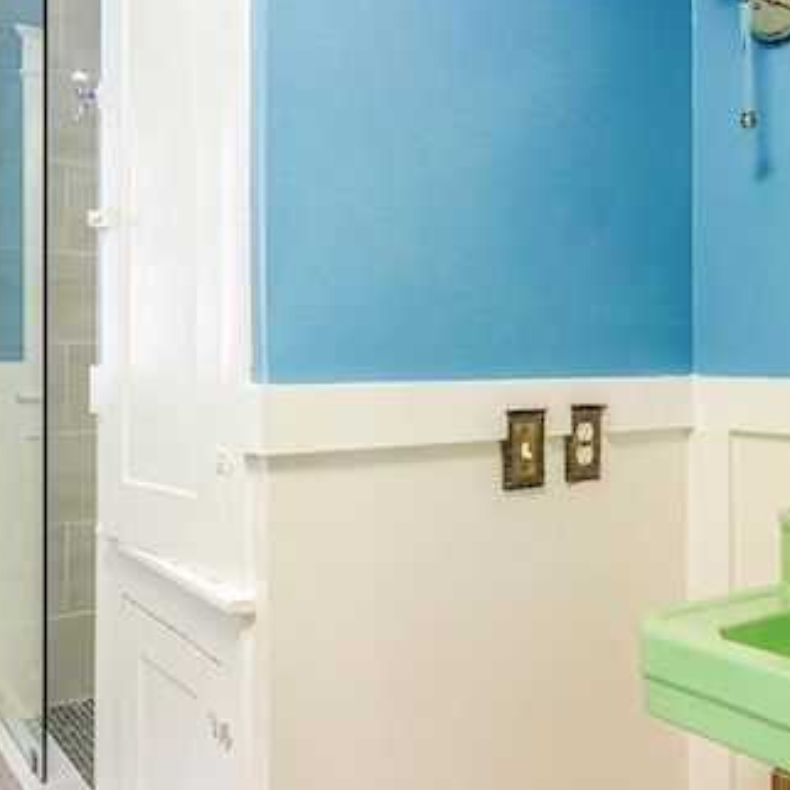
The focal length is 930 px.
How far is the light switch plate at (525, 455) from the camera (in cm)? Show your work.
Edge pixels: (523, 409), (522, 490)
Physical size ≈ 12.8 cm
Size in the image = sqrt((523 - 522)^2 + (490 - 409)^2) = 81 px
Depth = focal length * physical size / size in the image = 930 * 12.8 / 81 = 147.0 cm
